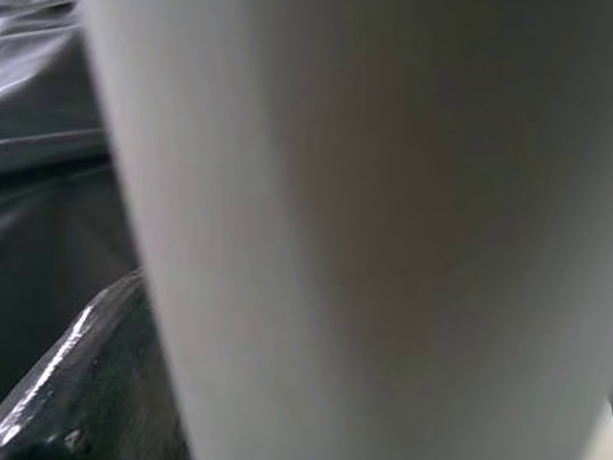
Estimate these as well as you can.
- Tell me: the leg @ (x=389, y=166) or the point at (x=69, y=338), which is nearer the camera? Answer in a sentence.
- Checking the leg @ (x=389, y=166) against the point at (x=69, y=338), the one with less depth is the leg @ (x=389, y=166).
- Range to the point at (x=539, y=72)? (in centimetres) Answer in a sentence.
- The camera depth at the point at (x=539, y=72) is 3.9 centimetres.
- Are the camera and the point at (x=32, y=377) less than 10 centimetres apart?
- Yes.
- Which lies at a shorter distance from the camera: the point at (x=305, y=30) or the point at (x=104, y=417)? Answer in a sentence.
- Weighing the point at (x=305, y=30) against the point at (x=104, y=417) for camera distance, the nearer is the point at (x=305, y=30).
